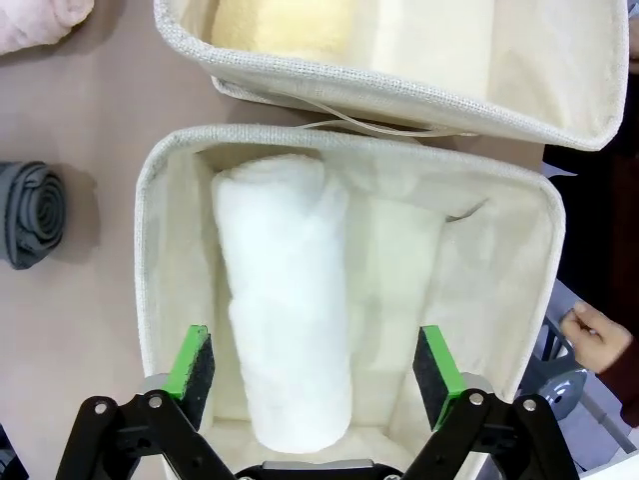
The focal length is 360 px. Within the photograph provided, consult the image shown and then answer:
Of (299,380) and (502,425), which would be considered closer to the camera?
(502,425)

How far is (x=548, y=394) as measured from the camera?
974 mm

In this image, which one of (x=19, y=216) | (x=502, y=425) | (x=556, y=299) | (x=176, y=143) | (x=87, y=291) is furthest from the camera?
(x=556, y=299)

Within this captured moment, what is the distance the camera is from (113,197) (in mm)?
253

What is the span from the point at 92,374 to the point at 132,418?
0.287 m

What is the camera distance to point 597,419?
1029 millimetres

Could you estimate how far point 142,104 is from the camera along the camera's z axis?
235 millimetres

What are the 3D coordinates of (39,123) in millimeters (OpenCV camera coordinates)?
(-237, -104, 227)

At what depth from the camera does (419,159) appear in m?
0.158

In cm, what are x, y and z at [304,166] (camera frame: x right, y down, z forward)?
(-0.9, -4.3, 19.1)

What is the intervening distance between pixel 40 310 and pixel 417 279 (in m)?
0.355

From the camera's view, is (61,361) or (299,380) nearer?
(299,380)

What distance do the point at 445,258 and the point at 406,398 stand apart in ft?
0.464

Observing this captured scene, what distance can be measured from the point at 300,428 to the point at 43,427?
35.5cm

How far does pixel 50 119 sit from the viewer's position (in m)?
0.228

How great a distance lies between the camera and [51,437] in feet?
1.063

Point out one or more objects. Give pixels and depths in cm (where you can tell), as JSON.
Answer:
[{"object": "yellow towel", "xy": [285, 24]}, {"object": "white towel", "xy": [285, 301], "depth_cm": 21.0}]

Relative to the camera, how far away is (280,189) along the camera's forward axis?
190mm
